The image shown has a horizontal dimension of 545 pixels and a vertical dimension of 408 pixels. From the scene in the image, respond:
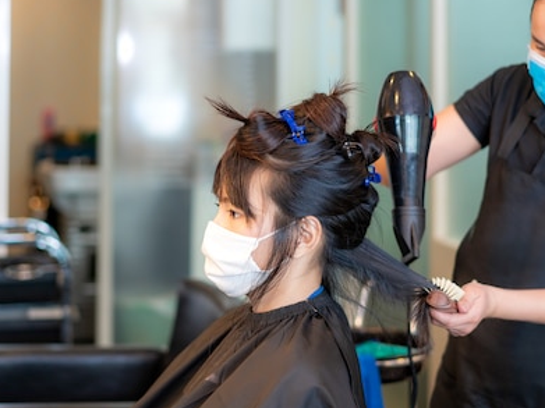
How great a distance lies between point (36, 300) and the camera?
11.0 ft

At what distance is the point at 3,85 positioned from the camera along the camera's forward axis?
3.87 m

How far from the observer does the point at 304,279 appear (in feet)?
5.27

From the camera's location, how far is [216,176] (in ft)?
5.30

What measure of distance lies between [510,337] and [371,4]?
7.03 ft

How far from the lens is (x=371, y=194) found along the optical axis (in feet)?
5.36

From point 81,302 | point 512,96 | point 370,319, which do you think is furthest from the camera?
point 81,302

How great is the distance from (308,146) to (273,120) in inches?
2.8

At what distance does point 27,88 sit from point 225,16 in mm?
2144

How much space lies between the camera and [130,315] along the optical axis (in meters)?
4.57

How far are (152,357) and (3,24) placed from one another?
1.81 metres

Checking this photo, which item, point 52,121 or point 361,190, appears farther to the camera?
point 52,121

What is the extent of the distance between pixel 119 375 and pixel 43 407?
41cm

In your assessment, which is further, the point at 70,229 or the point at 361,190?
the point at 70,229

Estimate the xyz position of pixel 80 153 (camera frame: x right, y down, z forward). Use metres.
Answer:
(-1.13, -0.29, 6.06)

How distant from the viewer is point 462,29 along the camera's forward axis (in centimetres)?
283

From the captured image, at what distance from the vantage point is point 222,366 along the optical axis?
5.26ft

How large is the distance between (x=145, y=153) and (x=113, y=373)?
206 centimetres

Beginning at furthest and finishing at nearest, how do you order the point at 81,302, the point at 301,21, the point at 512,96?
the point at 81,302
the point at 301,21
the point at 512,96

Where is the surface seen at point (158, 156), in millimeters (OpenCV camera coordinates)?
(-497, -206, 4484)

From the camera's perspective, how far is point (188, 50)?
4.47m

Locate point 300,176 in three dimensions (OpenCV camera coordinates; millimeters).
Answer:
(42, -42, 1554)
